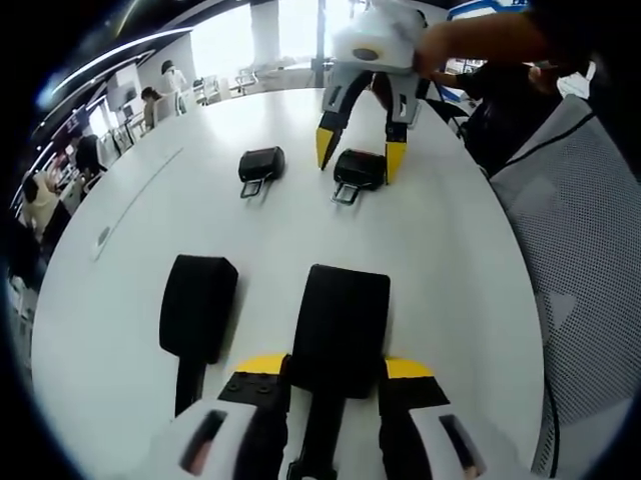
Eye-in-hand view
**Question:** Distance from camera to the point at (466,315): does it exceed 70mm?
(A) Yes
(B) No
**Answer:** A

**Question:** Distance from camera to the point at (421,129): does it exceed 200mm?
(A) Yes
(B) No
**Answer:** A

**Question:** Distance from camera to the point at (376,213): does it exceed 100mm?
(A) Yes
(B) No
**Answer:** A

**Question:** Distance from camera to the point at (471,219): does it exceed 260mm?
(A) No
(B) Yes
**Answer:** A

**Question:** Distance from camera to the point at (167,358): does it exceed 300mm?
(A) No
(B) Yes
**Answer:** A

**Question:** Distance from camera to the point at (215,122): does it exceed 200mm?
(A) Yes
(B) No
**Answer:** A

